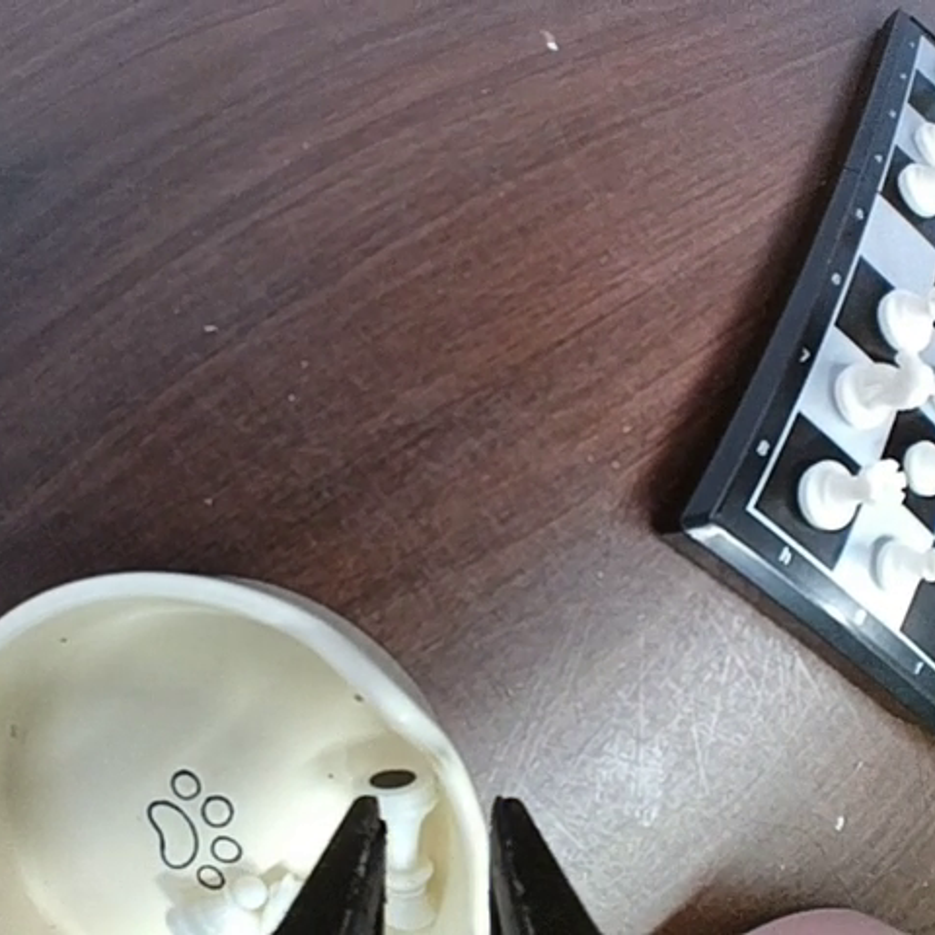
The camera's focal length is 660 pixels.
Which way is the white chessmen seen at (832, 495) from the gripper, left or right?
right
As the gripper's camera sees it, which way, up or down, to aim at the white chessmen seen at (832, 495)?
up
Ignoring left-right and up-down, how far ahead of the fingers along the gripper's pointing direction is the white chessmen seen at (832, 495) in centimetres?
6.8
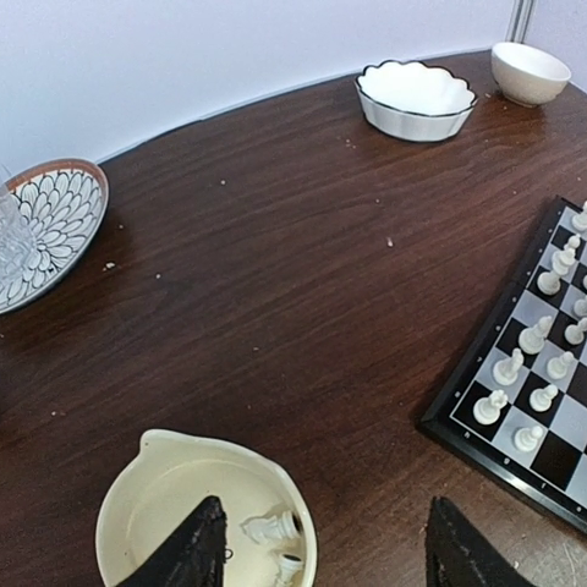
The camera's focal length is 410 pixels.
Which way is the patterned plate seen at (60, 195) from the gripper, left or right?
left
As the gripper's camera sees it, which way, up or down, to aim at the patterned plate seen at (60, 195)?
up
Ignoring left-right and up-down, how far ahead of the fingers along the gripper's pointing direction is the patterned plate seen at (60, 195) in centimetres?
33.0
